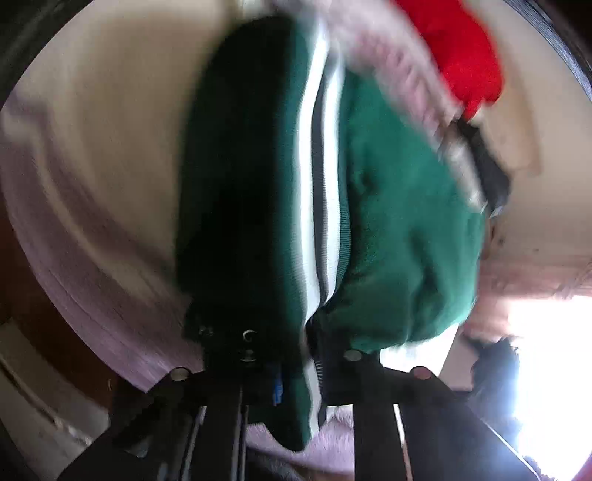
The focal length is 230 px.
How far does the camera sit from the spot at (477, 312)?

114.7 cm.

